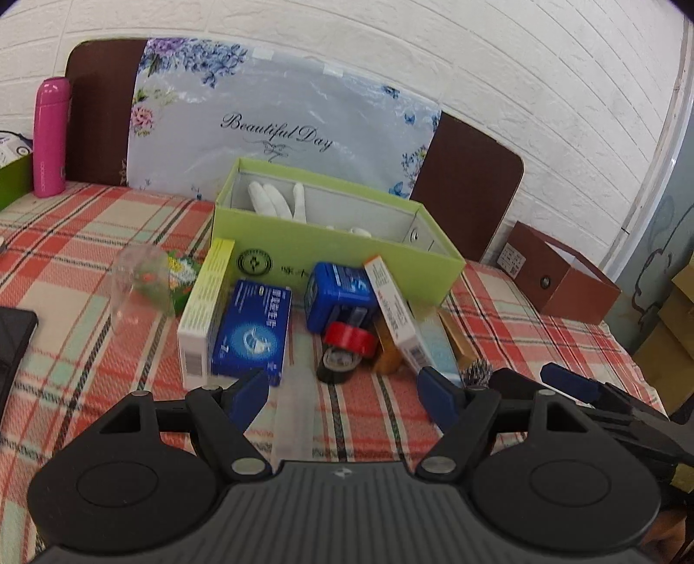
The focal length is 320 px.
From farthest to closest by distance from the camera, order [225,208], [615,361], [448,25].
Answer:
[615,361] > [448,25] > [225,208]

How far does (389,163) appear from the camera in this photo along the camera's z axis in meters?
0.491

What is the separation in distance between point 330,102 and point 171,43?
272mm

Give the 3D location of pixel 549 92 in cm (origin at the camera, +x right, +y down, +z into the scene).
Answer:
(40.9, -39.7, 44.5)

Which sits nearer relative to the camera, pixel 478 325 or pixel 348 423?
pixel 348 423

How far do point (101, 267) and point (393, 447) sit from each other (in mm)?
337

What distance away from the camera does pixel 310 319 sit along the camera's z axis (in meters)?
0.305

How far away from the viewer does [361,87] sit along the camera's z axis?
41.1 cm

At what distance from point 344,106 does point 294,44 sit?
13.0 centimetres

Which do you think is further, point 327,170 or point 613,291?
point 613,291

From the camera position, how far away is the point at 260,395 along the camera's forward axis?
4.90 inches

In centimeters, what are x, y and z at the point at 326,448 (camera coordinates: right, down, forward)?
(-1.1, 11.3, 21.7)

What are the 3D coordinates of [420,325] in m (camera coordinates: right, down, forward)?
(0.082, 0.033, 0.332)

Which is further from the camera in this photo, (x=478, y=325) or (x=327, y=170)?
(x=327, y=170)

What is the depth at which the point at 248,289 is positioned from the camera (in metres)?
0.305

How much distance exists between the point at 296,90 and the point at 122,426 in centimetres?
47.1

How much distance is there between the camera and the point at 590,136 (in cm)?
50.3

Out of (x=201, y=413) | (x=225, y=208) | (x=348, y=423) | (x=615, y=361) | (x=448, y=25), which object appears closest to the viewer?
(x=201, y=413)

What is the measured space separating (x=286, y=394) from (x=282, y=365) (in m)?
0.030

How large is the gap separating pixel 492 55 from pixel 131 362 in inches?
26.24

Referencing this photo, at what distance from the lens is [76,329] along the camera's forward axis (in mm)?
210

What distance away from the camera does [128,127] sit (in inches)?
14.88

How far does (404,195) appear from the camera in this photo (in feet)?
1.736
